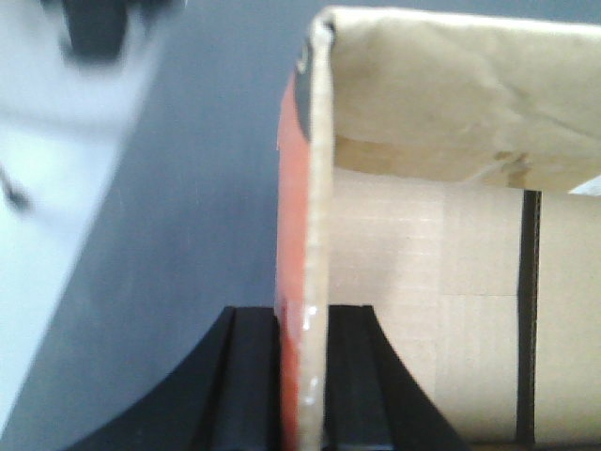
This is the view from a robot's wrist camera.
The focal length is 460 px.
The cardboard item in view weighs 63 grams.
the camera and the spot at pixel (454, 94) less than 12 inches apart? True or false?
true

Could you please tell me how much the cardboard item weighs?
63 grams

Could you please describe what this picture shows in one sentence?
A close-up view shows an open cardboard box with a reddish-orange outer side, with dark gripper fingers at the bottom and a blurry grey and pale background.

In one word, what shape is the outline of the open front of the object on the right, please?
Rectangular

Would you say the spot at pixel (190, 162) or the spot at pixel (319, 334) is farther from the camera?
the spot at pixel (190, 162)

